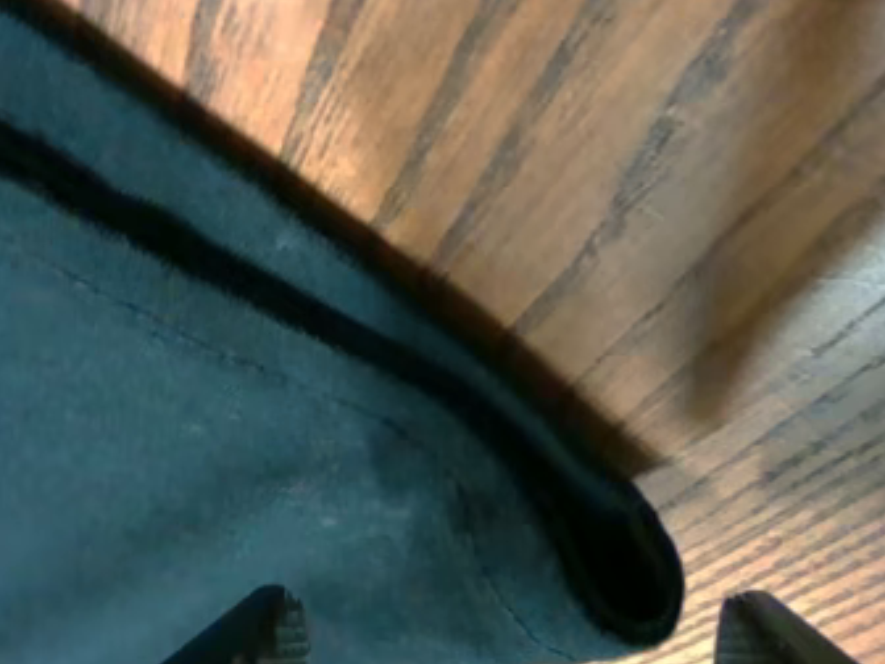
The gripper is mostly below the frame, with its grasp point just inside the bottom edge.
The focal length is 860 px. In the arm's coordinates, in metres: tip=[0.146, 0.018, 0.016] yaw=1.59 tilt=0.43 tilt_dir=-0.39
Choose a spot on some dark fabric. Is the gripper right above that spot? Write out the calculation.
Dark fabric: pixel (69, 407)
Where the gripper would land: (543, 447)
Gap right in the picture ≈ -0.072 m
Gap up in the picture ≈ -0.011 m (as if seen from straight overhead; perspective puts the point's pixel above the landing spot)
Picture right, in the arm's axes = (cos(yaw), sin(yaw)) = (cos(1.59), sin(1.59)) = (-0.019, 1.000)
Picture up, in the arm's axes = (-sin(yaw), cos(yaw)) = (-1.000, -0.019)
Move = gap right * picture right + gap up * picture up = -0.072 * (-0.019, 1.000) + (-0.011) * (-1.000, -0.019) = (0.012, -0.072) m
New position = tip + move = (0.146, 0.018) + (0.012, -0.072) = (0.158, -0.054) m
Length of the move = sqrt(0.012^2 + (-0.072)^2) = 0.073 m
Lined up (within 0.02 m)? 0.073 >= 0.02, so no
